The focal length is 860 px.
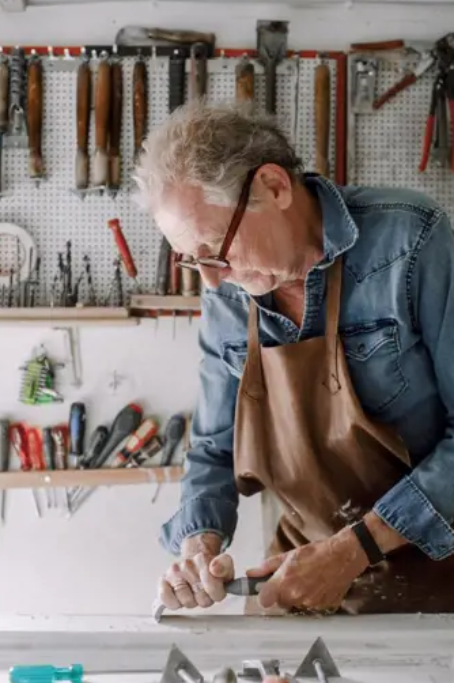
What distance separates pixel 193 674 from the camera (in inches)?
44.3

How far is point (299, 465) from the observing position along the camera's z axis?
1.60m

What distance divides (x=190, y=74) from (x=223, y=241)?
1405 millimetres

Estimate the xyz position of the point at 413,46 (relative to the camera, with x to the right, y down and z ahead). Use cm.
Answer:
(58, -92, 269)

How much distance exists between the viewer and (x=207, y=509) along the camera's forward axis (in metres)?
1.57

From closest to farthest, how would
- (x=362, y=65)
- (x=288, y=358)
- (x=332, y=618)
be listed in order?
(x=332, y=618) → (x=288, y=358) → (x=362, y=65)

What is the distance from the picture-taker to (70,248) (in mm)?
2727

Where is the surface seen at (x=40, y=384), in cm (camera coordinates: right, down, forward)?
(-59, 14, 274)

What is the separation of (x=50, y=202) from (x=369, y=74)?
107 centimetres

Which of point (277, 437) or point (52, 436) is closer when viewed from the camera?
point (277, 437)

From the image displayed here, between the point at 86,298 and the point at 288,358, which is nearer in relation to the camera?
the point at 288,358

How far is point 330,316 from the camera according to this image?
1529 millimetres

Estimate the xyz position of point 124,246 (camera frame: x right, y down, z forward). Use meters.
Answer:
(-0.32, -0.29, 2.68)

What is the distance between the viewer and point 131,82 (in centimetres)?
270

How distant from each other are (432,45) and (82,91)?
1.10 metres

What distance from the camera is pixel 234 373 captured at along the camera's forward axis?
5.51ft

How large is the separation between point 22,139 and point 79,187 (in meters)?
0.24

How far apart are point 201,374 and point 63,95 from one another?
53.9 inches

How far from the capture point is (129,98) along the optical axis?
271 centimetres

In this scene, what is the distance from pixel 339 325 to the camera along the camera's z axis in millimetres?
1547

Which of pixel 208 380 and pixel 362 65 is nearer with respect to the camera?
pixel 208 380

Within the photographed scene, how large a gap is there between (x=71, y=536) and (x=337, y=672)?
5.92ft

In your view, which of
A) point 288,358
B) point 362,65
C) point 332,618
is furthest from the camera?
point 362,65
